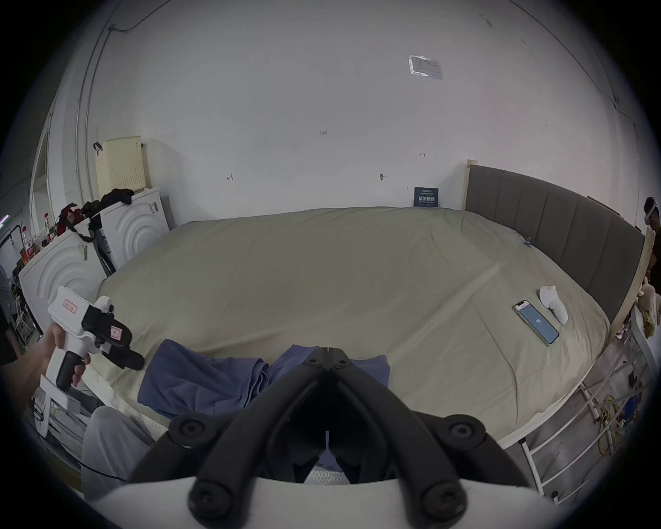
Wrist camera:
1. Need depth of the spot at (443,242) from the camera. Roughly is fine.
24 inches
2. Calculate the distance from the spot at (274,323) to the spot at (357,173). Roughly is fine.
40 inches
3. Q: distance between the spot at (384,209) and the spot at (443,242)? Roughly is fine.
20 inches
4. Checking: how far is the spot at (484,362) from the spot at (280,144)? Roughly is fine.
51 inches
5. Looking at this photo, is the spot at (357,173) farther from the camera than the spot at (274,323)? Yes or no?
yes
6. which is deeper the spot at (384,209) or the spot at (418,299)
the spot at (384,209)
